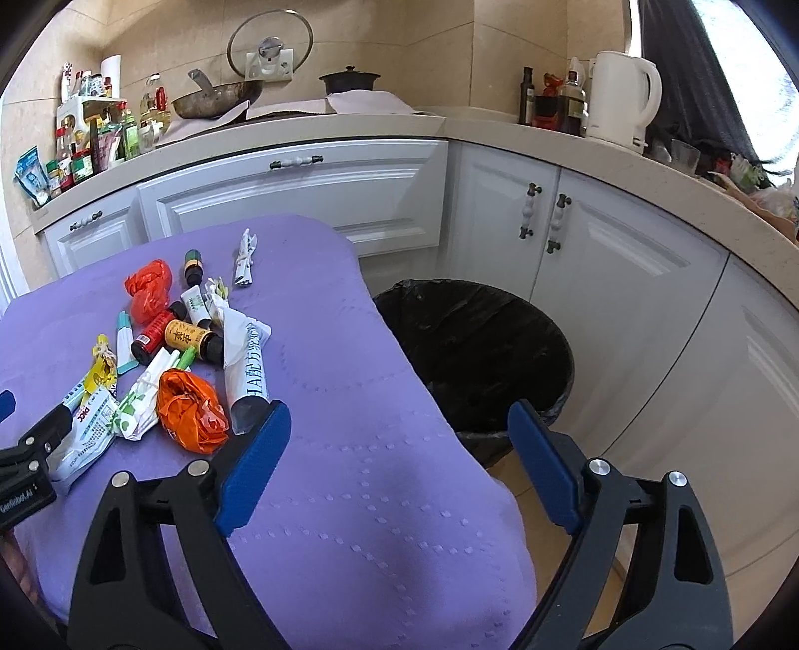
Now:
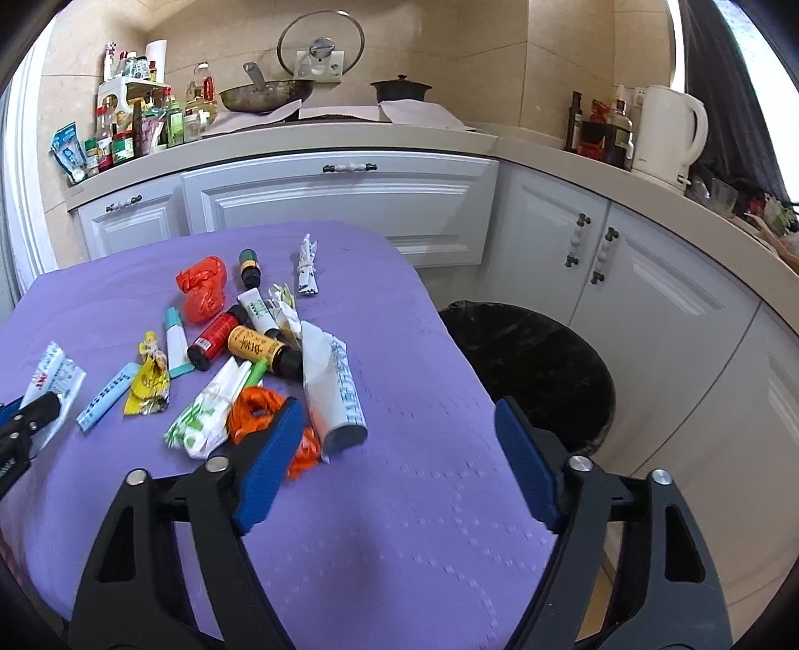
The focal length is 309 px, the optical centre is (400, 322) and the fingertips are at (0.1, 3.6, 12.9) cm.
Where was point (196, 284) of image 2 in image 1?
[141, 287]
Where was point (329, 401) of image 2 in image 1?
[236, 378]
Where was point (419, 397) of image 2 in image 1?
[336, 373]
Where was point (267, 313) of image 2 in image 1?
[203, 306]
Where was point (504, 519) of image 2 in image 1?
[416, 496]
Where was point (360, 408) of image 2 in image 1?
[263, 382]
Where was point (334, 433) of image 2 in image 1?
[235, 407]
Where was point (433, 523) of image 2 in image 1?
[340, 499]
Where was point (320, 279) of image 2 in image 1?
[256, 270]
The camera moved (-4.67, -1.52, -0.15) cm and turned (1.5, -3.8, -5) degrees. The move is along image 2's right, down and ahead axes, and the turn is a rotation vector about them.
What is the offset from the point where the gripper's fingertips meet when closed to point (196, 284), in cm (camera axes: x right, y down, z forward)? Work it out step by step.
Match in image 1: (141, 287)
Lens distortion: too large to triangulate
Estimated depth ≈ 25.5 cm
Right of the camera ≈ -20.2 cm
Down from the camera ≈ -3.8 cm
From the fingertips = (right, down, depth) − fingertips = (-20.2, -3.8, 25.5) − (0.1, 3.6, 12.9) = (-20.3, -7.4, 12.6) cm
Is that point where the fingertips would close? no
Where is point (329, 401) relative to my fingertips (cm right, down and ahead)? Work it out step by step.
Match in image 1: (236, 378)
Lens distortion: too large to triangulate
Estimated depth ≈ 16.3 cm
Right of the camera ≈ -3.9 cm
Down from the camera ≈ 4.3 cm
From the fingertips = (right, down, depth) − fingertips = (-3.9, 4.3, 16.3) − (0.1, 3.6, 12.9) = (-4.0, 0.7, 3.4) cm
Is that point where the fingertips would close? no
